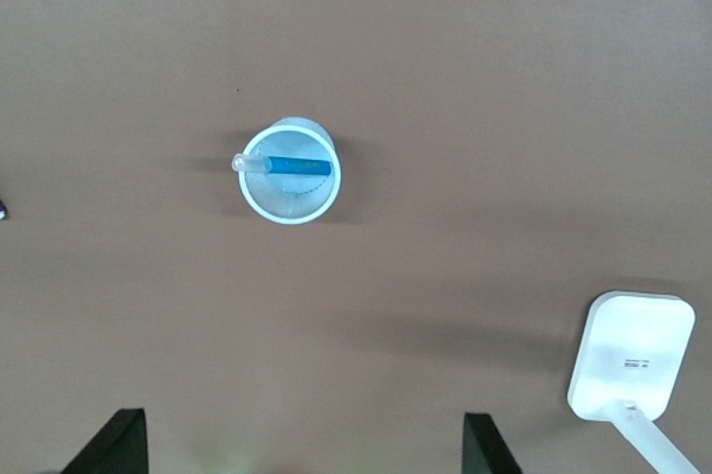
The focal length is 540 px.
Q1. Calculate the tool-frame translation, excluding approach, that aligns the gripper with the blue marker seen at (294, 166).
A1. In the end effector's frame, pointing the fingers straight at the blue marker seen at (294, 166) calls for a shift of 0.037 metres to the left and 0.080 metres up.

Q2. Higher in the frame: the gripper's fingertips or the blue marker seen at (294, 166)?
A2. The blue marker seen at (294, 166) is higher in the frame.

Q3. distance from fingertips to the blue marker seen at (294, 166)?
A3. The blue marker seen at (294, 166) is 0.398 metres away.

